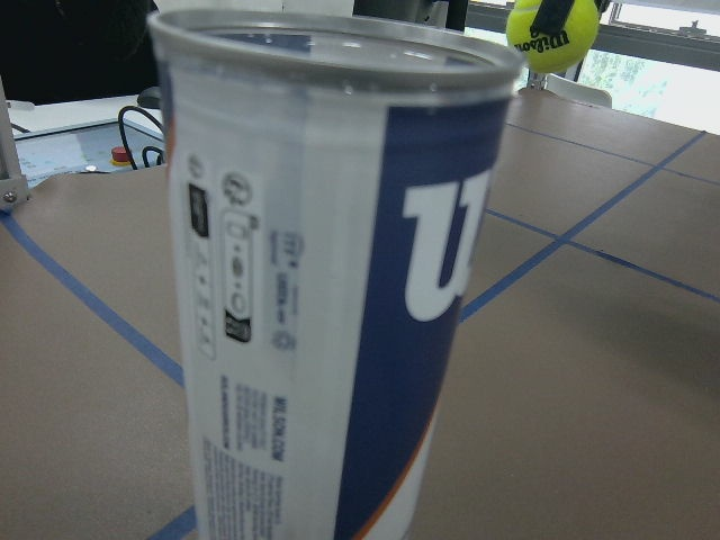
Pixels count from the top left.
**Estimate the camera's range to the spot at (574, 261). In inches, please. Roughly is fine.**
20 inches

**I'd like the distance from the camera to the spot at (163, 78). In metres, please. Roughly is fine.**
0.09 metres

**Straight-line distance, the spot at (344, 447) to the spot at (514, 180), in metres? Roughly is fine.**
0.63 metres

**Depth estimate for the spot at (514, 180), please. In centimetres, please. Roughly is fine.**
69 centimetres

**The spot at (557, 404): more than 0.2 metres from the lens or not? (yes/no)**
yes

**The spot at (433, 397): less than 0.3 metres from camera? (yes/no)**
yes

